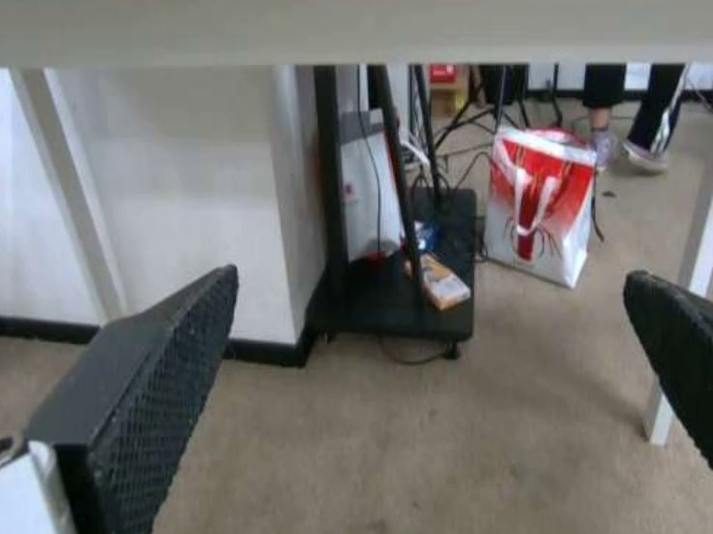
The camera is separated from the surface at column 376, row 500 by 859 mm.
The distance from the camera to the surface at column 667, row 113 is 1734 mm.
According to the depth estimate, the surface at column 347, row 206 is 1167 mm from the camera.
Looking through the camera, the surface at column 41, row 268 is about 1210 mm away.
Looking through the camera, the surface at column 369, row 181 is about 1164 mm away.
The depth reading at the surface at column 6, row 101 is 1043 mm.
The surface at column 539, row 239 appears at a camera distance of 1274 mm.
